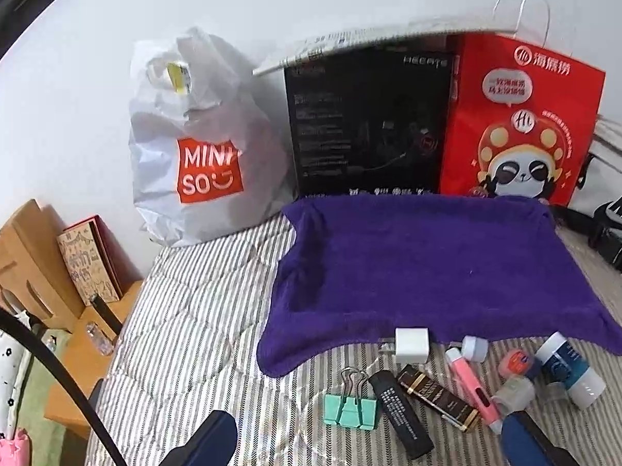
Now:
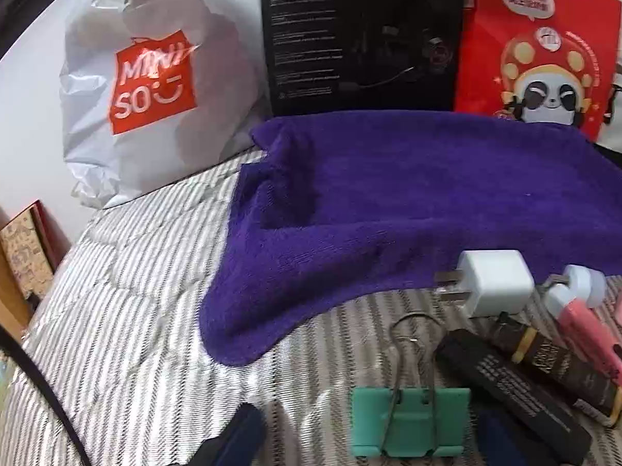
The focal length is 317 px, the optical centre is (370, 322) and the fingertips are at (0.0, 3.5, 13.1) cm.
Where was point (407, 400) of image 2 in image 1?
[348, 402]
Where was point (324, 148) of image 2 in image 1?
[333, 228]
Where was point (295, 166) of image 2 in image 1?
[311, 251]
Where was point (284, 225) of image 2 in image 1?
[302, 309]
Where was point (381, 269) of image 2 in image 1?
[351, 334]
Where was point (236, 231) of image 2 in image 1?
[276, 303]
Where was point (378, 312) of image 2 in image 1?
[348, 355]
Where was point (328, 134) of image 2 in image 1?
[337, 216]
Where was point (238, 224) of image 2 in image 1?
[277, 298]
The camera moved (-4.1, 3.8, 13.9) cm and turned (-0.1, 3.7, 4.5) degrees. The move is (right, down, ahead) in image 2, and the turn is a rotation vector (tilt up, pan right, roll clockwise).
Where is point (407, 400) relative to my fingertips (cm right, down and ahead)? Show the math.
Same point in image 1: (348, 402)
Lens distortion: small
With the camera's turn undone = (348, 402) rotated by (0.1, -3.7, -4.5) degrees = (334, 404)
Parallax in x = 334 − 407 = -73 px
Pixels from centre = 334 − 370 = -36 px
Depth = (focal length × move right − pixels from centre × move ahead) / parallax = (317 × (-4.1) − (-36) × 13.9) / (-73) = (-1299.7 − (-500.4)) / (-73) = -799.3 / (-73) = 10.9 cm
Right of the camera = (x − centre x) × depth / focal length = (407 − 370) × 10.9 / 317 = 1.3 cm
Down from the camera = (y − centre y) × depth / focal length = (400 − 322) × 10.9 / 317 = 2.7 cm
Offset = (right, down, depth) − fingertips = (1.3, 2.7, 10.9) − (0.0, 3.5, 13.1) = (1.3, -0.8, -2.2) cm
Between the fingers? maybe
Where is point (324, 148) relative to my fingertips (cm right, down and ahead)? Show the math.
Same point in image 1: (333, 228)
Lens distortion: too large to triangulate
Estimated depth ≈ 25.4 cm
Right of the camera ≈ -4.2 cm
Down from the camera ≈ -15.8 cm
Offset = (right, down, depth) − fingertips = (-4.2, -15.8, 25.4) − (0.0, 3.5, 13.1) = (-4.2, -19.3, 12.3) cm
Between the fingers? no
